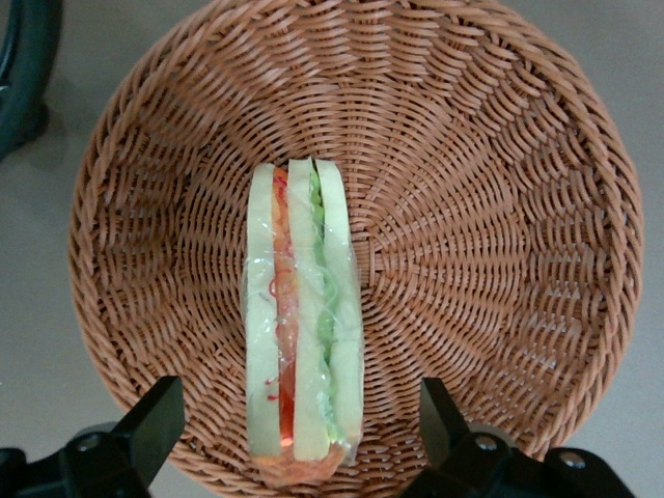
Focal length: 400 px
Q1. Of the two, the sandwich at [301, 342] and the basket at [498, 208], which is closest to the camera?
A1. The nearer one is the sandwich.

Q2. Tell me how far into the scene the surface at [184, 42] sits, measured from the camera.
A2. About 19.3 cm.

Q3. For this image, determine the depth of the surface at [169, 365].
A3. Estimated at 24.1 cm.

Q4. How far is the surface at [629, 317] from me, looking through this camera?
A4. I'd estimate 20.1 cm.

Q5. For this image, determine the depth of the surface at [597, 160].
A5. About 19.2 cm.

